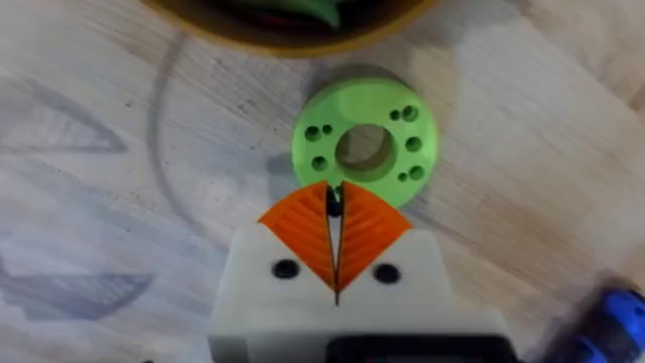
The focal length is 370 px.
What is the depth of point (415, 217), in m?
0.264
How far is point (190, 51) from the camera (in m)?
0.209
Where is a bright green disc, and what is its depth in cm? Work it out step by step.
Pixel: (364, 101)
Endpoints: (298, 121), (436, 153)
Span in the image = sqrt((436 - 298)^2 + (153 - 121)^2) = 142 px
True span ≈ 8.5 cm
Depth = focal length * true span / span in the image = 370 * 8.5 / 142 = 22.1 cm
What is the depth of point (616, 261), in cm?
29.3
